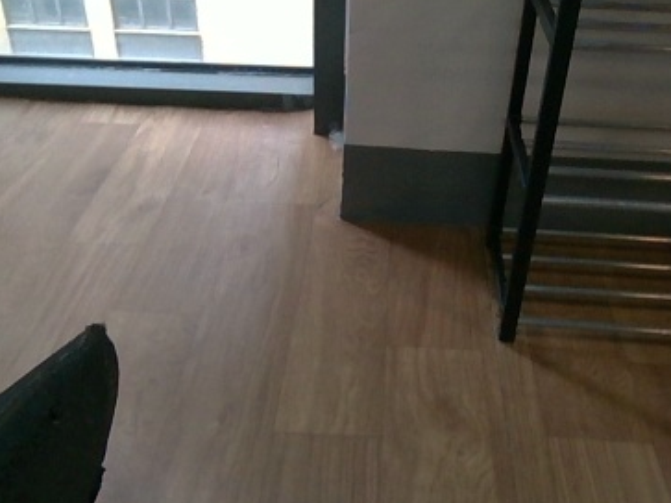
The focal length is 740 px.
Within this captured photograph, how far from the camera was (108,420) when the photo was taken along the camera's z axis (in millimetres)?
97

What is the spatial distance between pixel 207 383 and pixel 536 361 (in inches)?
13.36

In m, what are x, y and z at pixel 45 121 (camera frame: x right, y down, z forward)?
(-0.489, -0.220, 1.231)

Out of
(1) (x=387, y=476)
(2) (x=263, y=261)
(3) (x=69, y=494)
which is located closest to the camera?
(3) (x=69, y=494)

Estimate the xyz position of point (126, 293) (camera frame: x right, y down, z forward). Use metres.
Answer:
(-0.244, 0.048, 0.870)

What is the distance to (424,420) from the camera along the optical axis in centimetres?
71.8

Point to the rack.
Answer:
(536, 113)

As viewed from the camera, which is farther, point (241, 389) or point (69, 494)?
point (241, 389)

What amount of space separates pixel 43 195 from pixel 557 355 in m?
0.72

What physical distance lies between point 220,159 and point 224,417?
504mm

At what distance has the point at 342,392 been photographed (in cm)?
74.5

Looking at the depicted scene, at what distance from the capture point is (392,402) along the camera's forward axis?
2.416 ft

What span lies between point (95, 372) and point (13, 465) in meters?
0.02

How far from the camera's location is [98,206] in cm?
101.8

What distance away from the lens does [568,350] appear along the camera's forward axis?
79.2 cm

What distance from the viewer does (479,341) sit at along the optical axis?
0.80 metres

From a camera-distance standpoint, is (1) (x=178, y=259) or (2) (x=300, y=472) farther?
(1) (x=178, y=259)

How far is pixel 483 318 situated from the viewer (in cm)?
83.2
